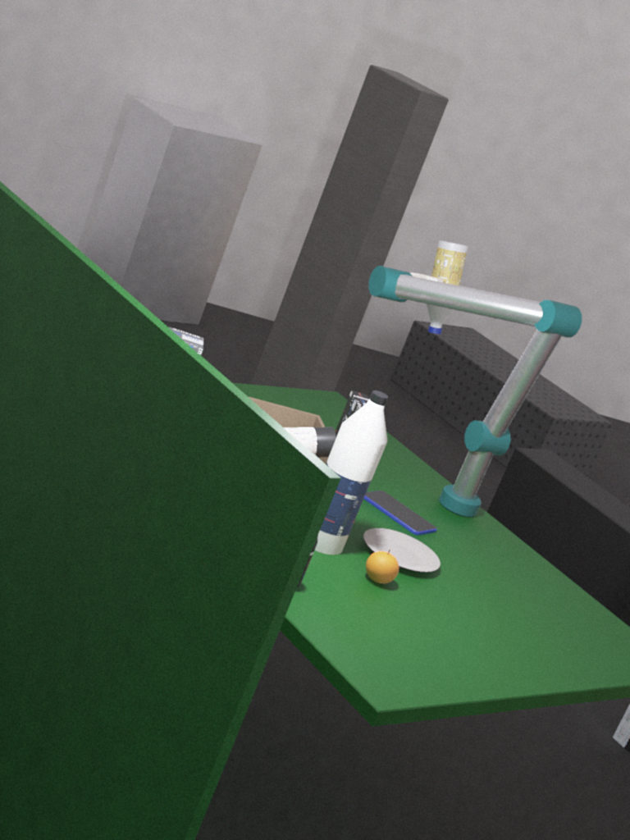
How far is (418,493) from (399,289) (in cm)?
43.8

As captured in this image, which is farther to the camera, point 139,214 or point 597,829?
point 139,214

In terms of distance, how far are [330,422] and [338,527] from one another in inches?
27.75

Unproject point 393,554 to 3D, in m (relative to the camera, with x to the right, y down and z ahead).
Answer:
(0.149, 0.255, 2.855)

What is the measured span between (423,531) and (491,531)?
0.218 meters

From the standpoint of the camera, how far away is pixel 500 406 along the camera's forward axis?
309.7 cm

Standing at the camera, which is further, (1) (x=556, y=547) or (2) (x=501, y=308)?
(1) (x=556, y=547)

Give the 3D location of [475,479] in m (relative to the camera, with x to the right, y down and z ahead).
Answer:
(0.338, 0.125, 3.163)

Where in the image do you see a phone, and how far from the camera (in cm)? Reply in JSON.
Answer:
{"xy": [399, 513], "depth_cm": 304.6}

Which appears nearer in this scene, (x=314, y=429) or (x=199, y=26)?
(x=314, y=429)

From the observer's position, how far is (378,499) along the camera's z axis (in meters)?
3.069

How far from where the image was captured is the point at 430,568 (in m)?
2.828

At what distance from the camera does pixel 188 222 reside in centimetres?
565.0

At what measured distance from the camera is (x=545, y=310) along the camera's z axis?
2.998 m

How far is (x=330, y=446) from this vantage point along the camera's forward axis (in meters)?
2.939

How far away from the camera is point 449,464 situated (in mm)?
5483

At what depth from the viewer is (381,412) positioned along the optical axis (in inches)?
106.05

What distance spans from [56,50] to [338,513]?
11.589ft
